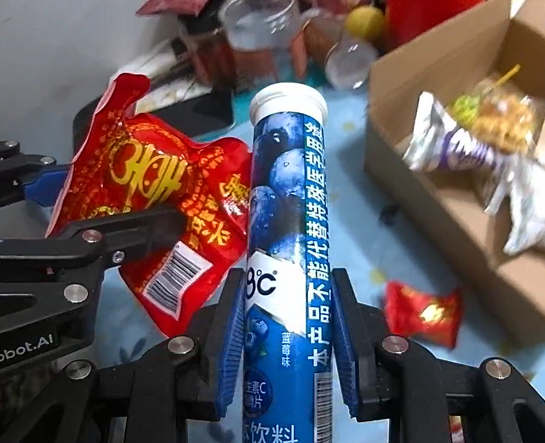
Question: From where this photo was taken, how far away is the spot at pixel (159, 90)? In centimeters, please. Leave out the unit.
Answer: 43.2

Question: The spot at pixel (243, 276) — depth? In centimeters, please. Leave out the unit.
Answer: 11.0

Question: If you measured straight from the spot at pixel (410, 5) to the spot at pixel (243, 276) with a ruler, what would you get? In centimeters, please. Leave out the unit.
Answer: 29.0

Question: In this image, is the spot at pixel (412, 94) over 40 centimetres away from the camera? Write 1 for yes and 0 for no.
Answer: 0

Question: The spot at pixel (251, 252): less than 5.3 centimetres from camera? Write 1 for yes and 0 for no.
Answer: 0

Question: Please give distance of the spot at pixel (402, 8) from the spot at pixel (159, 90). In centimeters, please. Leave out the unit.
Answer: 32.8

